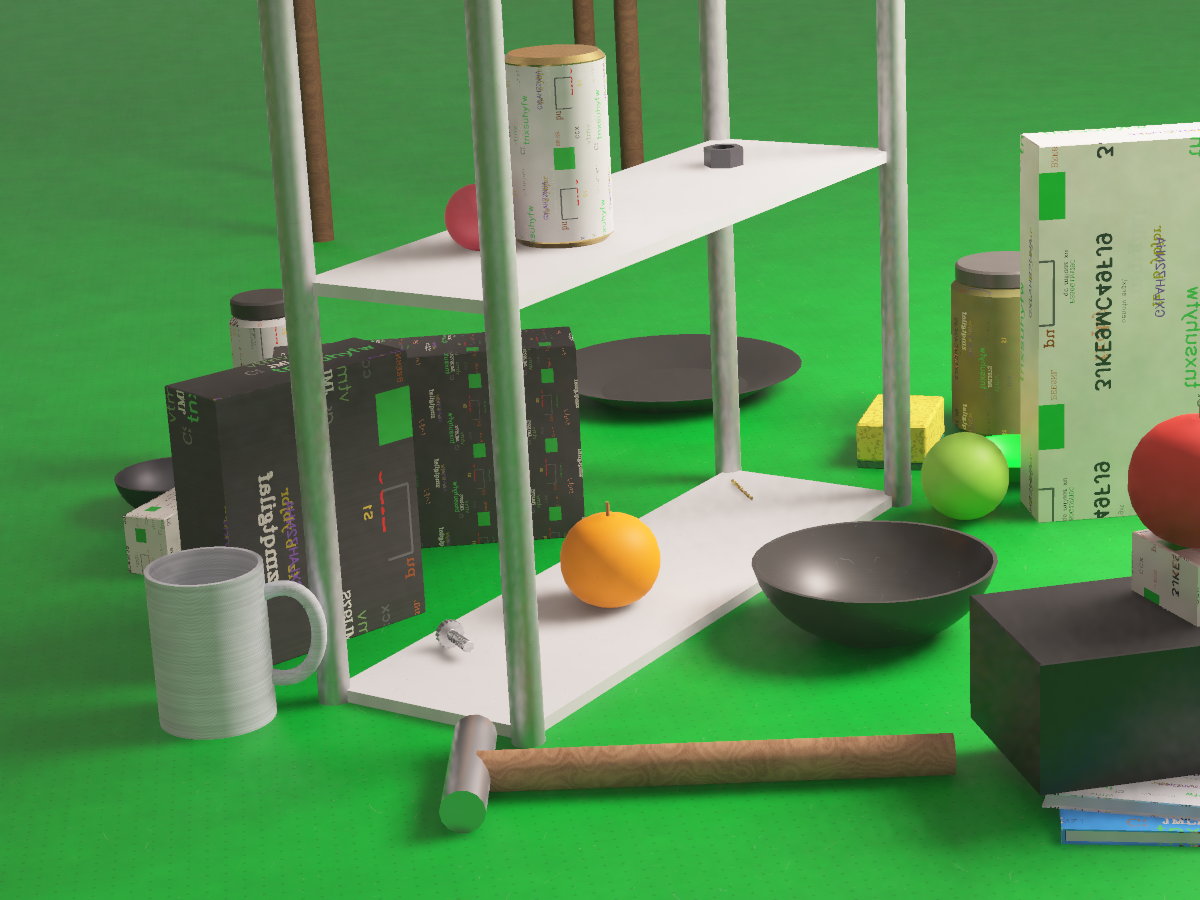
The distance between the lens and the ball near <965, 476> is 1.9 meters.
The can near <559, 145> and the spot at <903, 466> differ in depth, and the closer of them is the can near <559, 145>.
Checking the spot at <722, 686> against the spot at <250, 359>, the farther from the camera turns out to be the spot at <250, 359>.
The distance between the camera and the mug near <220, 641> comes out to 1.6 meters.
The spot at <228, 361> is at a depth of 2.5 meters.
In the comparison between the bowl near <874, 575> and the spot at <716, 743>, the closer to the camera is the spot at <716, 743>.
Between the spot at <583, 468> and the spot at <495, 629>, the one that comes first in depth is the spot at <495, 629>.
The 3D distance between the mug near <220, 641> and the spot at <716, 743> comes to 0.3 meters.
